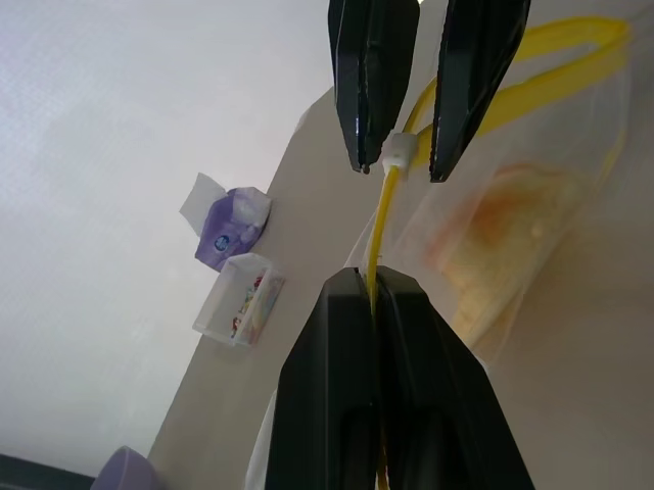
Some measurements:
Taking pixel column 463, row 83 as the closer one, how much farther is pixel column 226, row 238 in millimetres?
~551 mm
Is the orange snack at column 489, row 234 nearer to the point the photo was taken from than pixel column 235, row 260? (yes/no)
Yes
Please report the distance between the lens and pixel column 127, row 358. I need it in millimetres.
~731 mm
What is the Euclidean distance between the orange snack at column 489, row 234 and pixel column 102, row 168 in millimetres?
~734 mm
